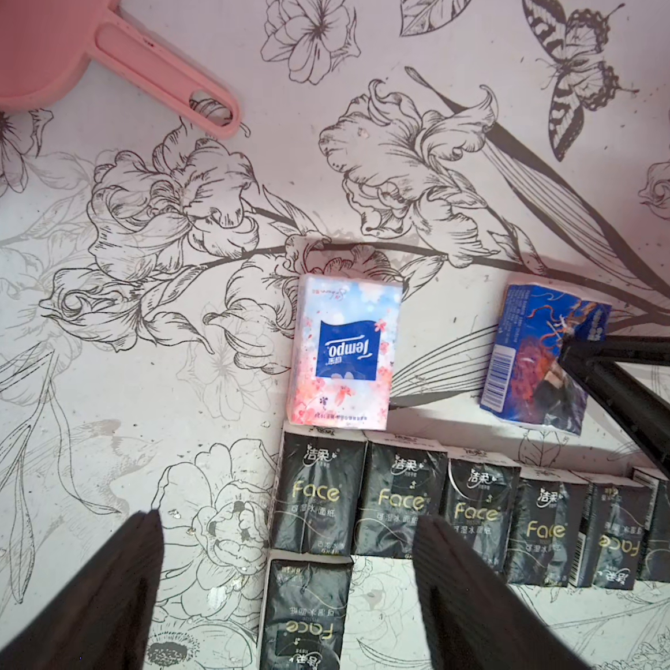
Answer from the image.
How far left/right must the TCP travel to sit in line with the blue packet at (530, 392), in centimeters? Format: JSON Positive means right.
=> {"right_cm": 13.6}
What's the left-right and up-down distance between where the gripper is pointing and the pink brush, in centimeters? Format: JSON Count right and down as positive.
=> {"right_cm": -13.7, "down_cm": -11.7}
Distance the end effector must still advance to draw level with the pink brush, in centimeters? Format: JSON
=> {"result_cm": 16.5}
How far ahead of the fingertips, in the direction they point, is the blue packet, in centimeters? Format: JSON
=> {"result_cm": 11.8}
